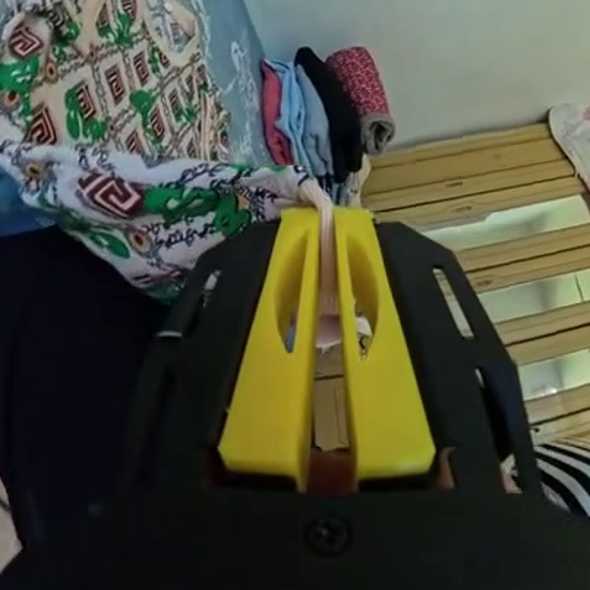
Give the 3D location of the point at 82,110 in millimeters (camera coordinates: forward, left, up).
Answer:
(339, 207, 168)

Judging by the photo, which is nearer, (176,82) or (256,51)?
(176,82)

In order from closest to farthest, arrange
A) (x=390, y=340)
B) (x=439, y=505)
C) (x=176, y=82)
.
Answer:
(x=439, y=505) < (x=390, y=340) < (x=176, y=82)

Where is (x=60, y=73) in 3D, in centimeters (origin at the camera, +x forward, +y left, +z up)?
(30.2, 21.7, 18.9)

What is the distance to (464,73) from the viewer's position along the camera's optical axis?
144.1 cm

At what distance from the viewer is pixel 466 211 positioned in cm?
173.8

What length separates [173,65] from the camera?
1.736 feet

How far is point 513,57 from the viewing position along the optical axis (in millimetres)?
1347

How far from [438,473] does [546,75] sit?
2.024 m

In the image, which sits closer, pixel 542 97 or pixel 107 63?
pixel 107 63

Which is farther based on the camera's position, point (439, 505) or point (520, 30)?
point (520, 30)

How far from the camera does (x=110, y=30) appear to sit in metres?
0.375

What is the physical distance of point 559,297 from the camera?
1593mm

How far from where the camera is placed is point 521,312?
1.628 metres

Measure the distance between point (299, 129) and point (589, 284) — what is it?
1.461m

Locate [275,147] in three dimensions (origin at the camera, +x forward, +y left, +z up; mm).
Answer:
(1154, 60, 431)

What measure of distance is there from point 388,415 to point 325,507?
0.022 m

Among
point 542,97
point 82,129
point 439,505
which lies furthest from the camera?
point 542,97

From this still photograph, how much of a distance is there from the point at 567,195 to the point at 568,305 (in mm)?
523

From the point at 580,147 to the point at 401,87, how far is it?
0.988 m

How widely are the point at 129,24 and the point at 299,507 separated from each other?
54.5 cm

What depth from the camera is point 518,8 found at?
1095mm

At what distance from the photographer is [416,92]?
1.547 m
